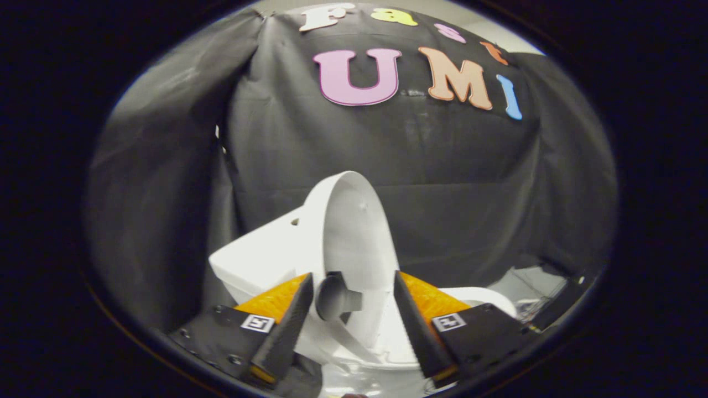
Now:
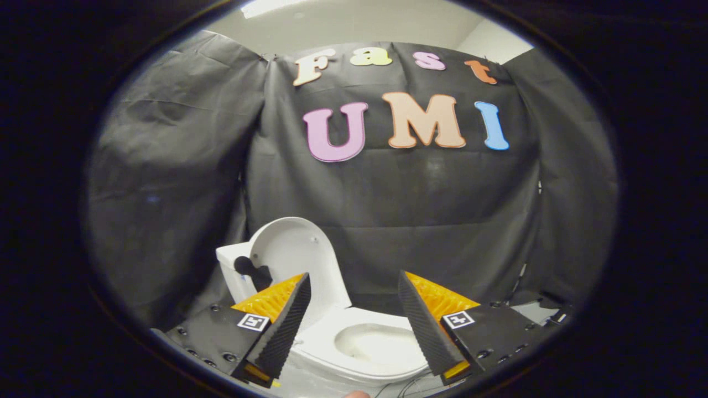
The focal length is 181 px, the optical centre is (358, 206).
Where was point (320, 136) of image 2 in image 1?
[339, 77]
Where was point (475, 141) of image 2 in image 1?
[498, 107]
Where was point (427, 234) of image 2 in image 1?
[458, 193]
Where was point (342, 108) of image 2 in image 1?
[369, 52]
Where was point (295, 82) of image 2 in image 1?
[302, 27]
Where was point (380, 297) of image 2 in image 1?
[410, 266]
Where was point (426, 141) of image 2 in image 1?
[461, 98]
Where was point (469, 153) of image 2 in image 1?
[493, 116]
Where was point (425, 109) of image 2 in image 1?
[459, 69]
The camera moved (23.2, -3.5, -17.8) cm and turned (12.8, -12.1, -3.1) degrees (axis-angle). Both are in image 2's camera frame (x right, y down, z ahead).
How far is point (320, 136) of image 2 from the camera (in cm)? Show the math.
Same point in image 1: (339, 77)
Lens distortion: too large to triangulate
Depth by eye ≈ 74.0 cm
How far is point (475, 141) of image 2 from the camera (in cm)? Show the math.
Same point in image 1: (498, 107)
Lens distortion: too large to triangulate
Depth by eye ≈ 62.8 cm
